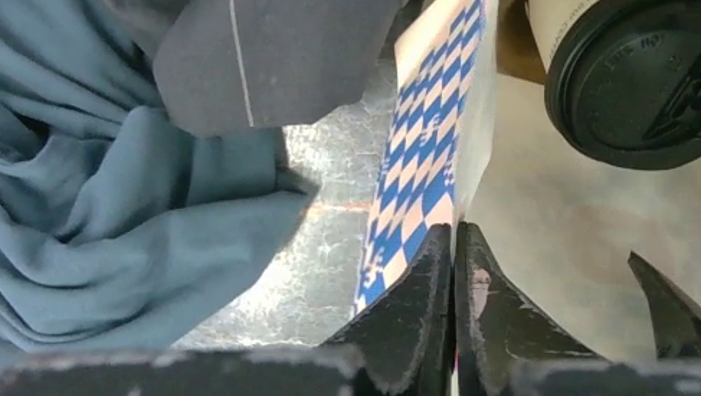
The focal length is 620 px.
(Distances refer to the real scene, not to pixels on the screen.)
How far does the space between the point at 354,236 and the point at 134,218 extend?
133 millimetres

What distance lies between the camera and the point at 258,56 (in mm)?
281

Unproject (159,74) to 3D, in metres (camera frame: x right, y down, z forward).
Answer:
(-0.084, -0.056, 0.295)

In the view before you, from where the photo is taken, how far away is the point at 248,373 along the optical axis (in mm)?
35

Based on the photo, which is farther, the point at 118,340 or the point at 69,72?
the point at 69,72

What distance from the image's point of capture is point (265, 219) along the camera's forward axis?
1.111 feet

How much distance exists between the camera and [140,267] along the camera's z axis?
0.971ft

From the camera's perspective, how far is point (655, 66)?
0.711 ft

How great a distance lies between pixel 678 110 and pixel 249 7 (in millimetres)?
187

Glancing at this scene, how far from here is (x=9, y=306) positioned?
0.299 m

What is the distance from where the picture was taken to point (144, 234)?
0.296 meters

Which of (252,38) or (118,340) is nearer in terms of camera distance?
(252,38)

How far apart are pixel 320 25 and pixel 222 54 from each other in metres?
0.046

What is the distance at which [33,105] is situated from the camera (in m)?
0.327

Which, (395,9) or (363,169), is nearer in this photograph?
(395,9)

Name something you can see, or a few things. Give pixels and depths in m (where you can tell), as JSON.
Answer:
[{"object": "blue-and-white checked paper bag", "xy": [425, 123]}, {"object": "teal cloth", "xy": [29, 176], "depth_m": 0.298}]

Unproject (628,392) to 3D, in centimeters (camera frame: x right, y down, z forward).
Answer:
(1.4, 1.0, 3.1)

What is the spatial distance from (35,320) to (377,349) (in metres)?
0.249
